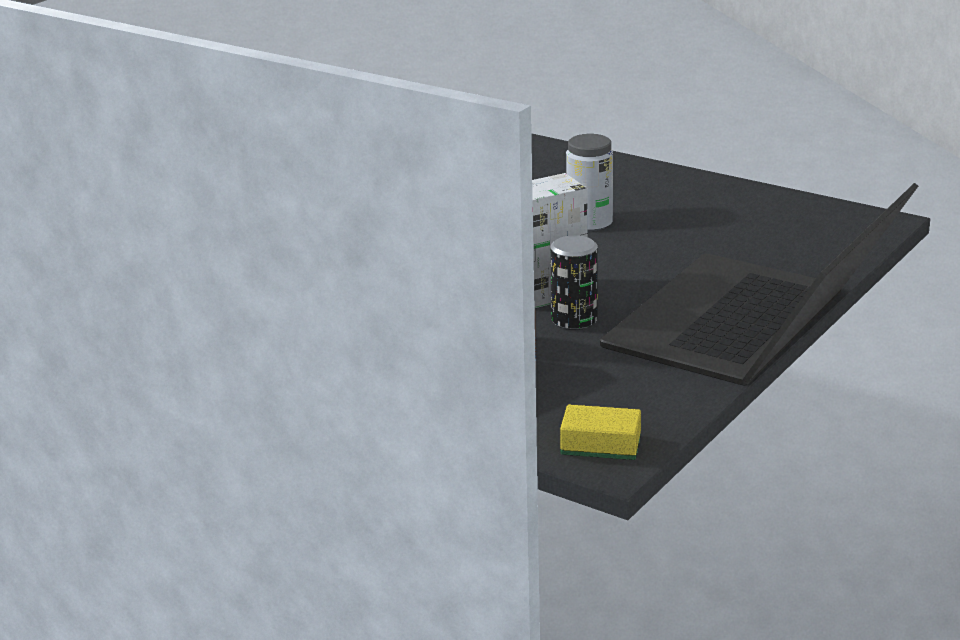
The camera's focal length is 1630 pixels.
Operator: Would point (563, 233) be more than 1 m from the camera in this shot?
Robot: Yes.
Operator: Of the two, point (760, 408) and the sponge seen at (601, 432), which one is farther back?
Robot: Point (760, 408).
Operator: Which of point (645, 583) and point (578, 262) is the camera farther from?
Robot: Point (645, 583).
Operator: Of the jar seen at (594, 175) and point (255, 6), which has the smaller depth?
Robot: The jar seen at (594, 175).
